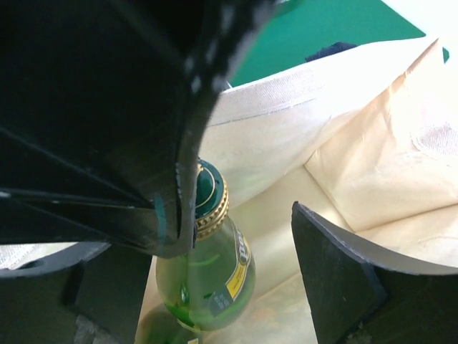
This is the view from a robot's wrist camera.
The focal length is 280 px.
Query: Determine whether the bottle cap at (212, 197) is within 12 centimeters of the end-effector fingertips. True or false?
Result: True
